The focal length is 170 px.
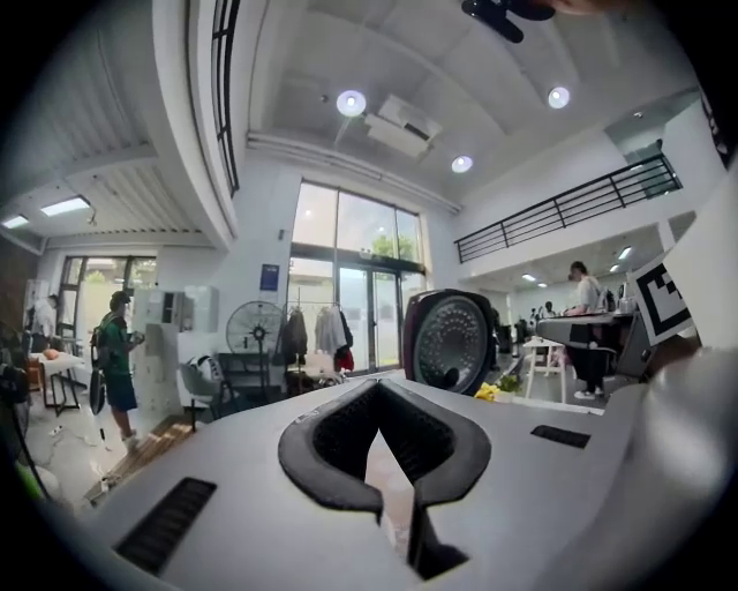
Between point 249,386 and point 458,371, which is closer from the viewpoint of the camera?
point 458,371

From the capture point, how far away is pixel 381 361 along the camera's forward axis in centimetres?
366.4

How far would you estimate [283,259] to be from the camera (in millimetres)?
2808

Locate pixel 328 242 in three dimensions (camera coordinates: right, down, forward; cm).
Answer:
(-97.5, -106.2, 351.4)

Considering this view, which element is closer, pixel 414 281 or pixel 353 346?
pixel 353 346

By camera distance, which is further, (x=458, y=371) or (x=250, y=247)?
(x=250, y=247)

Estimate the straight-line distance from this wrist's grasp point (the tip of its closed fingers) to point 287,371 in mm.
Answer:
2934

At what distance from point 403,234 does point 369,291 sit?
1949mm

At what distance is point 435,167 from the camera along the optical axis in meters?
4.42

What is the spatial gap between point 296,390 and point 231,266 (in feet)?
7.38

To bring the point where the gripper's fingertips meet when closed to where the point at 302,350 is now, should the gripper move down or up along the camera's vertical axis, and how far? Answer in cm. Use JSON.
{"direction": "down", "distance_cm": 78.9}

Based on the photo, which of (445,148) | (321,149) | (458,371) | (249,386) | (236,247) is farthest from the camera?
(445,148)

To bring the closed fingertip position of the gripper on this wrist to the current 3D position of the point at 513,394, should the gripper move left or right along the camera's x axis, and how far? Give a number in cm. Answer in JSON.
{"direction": "right", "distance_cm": 59.7}

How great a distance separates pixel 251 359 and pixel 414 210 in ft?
17.33

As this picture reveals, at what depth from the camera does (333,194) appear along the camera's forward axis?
3777mm

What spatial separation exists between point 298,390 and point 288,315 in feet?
4.00

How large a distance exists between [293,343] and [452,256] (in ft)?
15.57

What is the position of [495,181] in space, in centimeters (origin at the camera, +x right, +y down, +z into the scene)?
(340.5, -317.2, 387.6)

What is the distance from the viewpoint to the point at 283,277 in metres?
2.76

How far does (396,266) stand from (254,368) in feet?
11.69

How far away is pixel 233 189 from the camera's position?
2.34 metres

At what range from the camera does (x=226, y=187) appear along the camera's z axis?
1586 mm

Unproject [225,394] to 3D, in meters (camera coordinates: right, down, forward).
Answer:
(-1.345, 0.907, 1.163)

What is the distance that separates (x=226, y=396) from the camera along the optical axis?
3.829 ft

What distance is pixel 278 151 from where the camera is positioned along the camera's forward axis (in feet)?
9.02

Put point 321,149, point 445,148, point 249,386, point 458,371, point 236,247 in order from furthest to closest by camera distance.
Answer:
1. point 445,148
2. point 321,149
3. point 236,247
4. point 249,386
5. point 458,371

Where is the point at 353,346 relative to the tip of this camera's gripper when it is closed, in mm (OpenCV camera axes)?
(-437, 1019, 3317)
